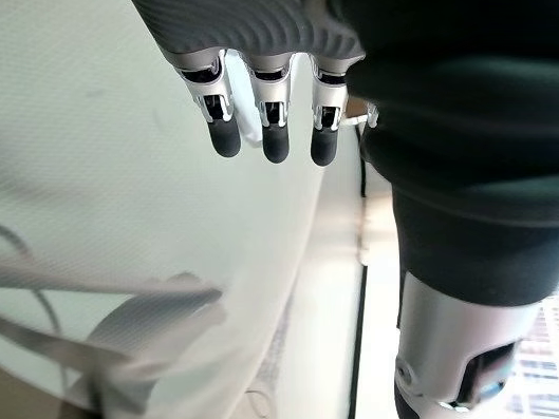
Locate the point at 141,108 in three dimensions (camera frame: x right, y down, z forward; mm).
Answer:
(-87, -63, 213)

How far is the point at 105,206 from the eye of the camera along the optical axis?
0.210 metres

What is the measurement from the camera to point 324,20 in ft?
0.226

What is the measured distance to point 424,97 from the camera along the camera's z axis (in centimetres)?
5.5

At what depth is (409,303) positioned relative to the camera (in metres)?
0.099

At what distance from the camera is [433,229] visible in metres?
0.074

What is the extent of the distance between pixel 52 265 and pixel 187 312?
11.1 cm

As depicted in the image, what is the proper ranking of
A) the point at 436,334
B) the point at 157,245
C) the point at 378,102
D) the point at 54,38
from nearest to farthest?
the point at 378,102, the point at 436,334, the point at 54,38, the point at 157,245

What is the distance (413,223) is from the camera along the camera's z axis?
0.078m

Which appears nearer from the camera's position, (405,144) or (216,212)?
(405,144)

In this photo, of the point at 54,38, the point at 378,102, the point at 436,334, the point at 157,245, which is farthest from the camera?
the point at 157,245

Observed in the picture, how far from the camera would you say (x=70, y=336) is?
0.260 metres

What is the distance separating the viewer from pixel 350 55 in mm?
79

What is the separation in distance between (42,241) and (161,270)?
0.252 ft

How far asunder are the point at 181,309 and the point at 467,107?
27.8 centimetres

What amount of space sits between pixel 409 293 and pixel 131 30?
0.692 feet

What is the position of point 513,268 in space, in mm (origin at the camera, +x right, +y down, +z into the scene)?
(51, 13, 69)

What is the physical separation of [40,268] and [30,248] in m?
0.018

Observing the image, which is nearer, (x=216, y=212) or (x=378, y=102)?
(x=378, y=102)

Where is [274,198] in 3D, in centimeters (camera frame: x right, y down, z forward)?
(-0.6, -1.1, 34.9)

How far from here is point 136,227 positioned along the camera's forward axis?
0.748 ft

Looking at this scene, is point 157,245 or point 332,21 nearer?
point 332,21

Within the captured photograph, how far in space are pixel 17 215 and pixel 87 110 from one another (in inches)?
2.85
